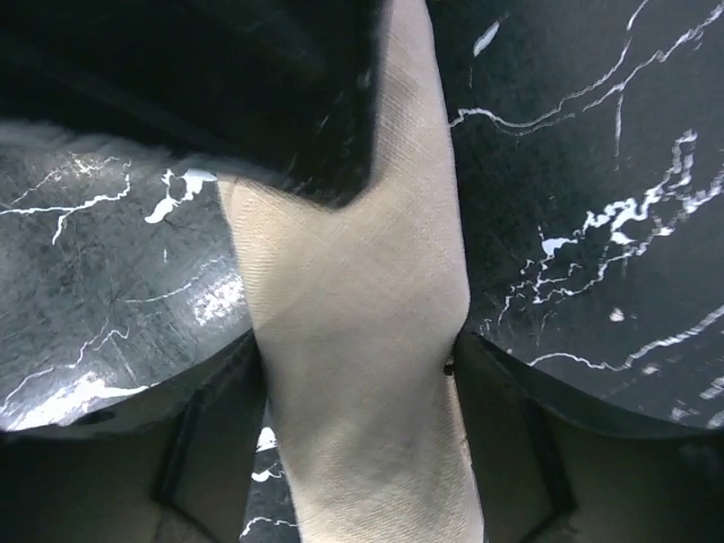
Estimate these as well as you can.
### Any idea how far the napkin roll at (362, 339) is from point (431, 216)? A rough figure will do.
0.04 m

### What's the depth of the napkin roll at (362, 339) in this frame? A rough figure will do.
0.12 m

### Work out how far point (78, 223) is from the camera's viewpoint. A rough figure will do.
0.14 m

